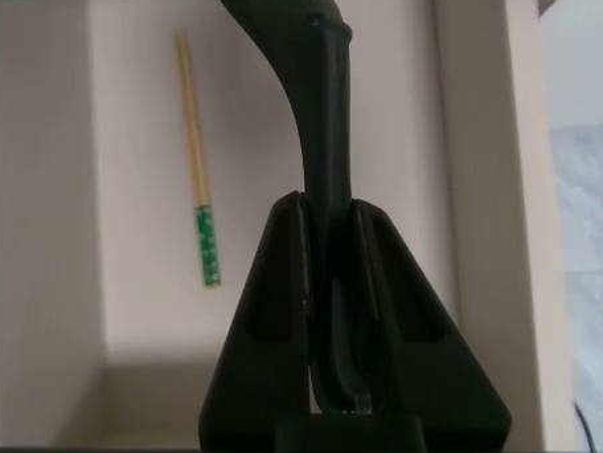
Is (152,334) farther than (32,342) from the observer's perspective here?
Yes

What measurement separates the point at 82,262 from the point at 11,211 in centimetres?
9.4

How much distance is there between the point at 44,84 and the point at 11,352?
20.1cm

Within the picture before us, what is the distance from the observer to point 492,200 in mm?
287

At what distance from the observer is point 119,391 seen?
0.40 meters

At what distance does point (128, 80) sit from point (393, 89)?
251 millimetres

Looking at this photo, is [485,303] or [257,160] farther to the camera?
[257,160]

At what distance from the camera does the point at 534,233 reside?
239mm

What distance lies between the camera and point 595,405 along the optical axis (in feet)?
2.32

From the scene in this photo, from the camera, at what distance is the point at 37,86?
1.068ft

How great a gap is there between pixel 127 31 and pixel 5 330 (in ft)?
0.95

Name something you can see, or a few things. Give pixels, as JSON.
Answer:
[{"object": "black curved utensil", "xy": [319, 103]}]

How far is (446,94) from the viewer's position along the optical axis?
0.36 metres

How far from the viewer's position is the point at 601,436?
2.324 feet

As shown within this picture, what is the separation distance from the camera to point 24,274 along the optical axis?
0.30 meters

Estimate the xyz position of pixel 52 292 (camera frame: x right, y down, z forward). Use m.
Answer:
(-0.190, 0.050, 0.328)

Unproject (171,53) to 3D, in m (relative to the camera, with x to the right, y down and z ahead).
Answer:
(-0.126, -0.166, 0.412)
